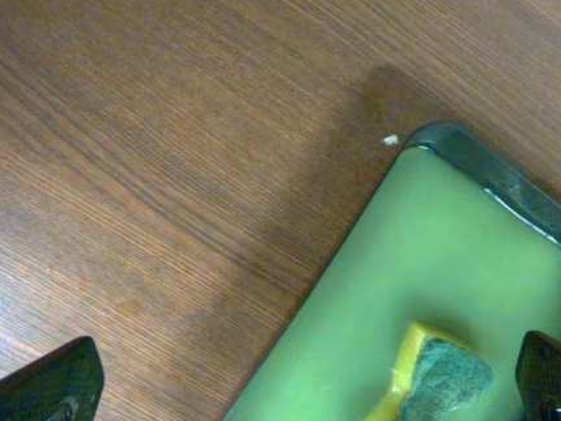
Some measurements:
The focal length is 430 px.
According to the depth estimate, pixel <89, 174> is 26.6 centimetres from the camera.
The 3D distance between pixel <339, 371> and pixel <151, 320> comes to 12.1 centimetres.
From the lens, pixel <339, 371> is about 26.7 centimetres away.
